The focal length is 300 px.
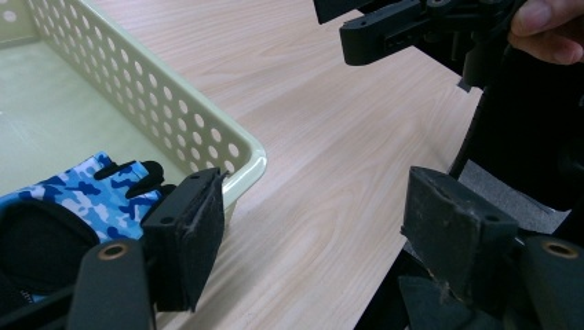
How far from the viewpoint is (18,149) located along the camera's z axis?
212 millimetres

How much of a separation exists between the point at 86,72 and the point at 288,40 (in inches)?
9.78

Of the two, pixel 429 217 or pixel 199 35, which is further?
pixel 199 35

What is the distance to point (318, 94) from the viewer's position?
35.2cm

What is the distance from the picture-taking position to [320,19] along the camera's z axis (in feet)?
0.657

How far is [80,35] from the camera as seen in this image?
0.746 feet

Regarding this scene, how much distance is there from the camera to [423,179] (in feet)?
0.284

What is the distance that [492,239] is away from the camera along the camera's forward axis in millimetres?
64

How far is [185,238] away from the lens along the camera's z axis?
0.068m

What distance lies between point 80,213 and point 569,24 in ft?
0.948

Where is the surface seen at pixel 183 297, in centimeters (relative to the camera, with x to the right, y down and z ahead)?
(-2.5, 3.0, 6.8)

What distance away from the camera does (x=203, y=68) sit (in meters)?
0.324

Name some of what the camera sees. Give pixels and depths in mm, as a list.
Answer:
- glove [84, 193]: 176 mm

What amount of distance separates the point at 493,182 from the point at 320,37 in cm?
139.7

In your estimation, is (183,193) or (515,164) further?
(515,164)

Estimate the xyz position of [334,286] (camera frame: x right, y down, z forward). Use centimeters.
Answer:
(3.0, 8.8, 21.6)

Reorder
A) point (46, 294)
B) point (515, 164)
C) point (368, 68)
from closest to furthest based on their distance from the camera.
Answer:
point (46, 294) < point (368, 68) < point (515, 164)

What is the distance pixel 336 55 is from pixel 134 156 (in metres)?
0.302
